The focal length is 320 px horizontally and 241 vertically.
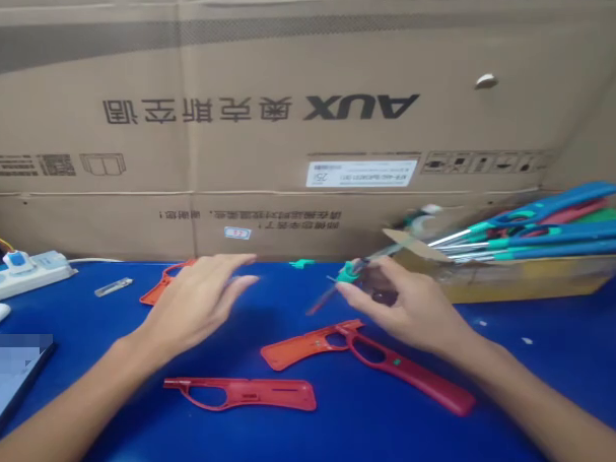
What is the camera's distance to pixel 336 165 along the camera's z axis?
1.593ft

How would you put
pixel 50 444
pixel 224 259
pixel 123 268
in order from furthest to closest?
pixel 123 268, pixel 224 259, pixel 50 444

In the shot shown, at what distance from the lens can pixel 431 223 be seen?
1.842ft

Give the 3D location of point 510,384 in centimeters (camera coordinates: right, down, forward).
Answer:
(15.4, 16.3, 30.4)

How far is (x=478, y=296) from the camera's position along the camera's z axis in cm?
52.6

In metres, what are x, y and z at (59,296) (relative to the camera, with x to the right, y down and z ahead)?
(-0.409, 0.145, 0.450)

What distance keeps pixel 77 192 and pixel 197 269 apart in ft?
0.938

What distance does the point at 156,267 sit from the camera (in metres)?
0.540

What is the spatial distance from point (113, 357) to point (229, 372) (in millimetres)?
133

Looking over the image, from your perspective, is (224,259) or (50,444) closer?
(50,444)

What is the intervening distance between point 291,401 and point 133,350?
0.549 feet

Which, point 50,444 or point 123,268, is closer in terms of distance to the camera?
point 50,444

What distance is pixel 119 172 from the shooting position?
1.380 ft

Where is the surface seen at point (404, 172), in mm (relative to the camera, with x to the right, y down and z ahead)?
(124, -104, 513)

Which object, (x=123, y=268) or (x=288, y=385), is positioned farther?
(x=123, y=268)

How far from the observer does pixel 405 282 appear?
0.316 metres

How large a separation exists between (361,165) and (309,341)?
316 mm

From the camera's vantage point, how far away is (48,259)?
43.7 centimetres

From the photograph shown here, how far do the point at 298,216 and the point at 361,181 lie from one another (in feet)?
0.363

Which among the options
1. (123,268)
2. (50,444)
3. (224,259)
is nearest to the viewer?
(50,444)

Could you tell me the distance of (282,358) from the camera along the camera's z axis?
1.199 ft

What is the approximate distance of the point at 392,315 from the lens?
12.30 inches

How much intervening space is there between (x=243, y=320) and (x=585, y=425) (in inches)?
11.99
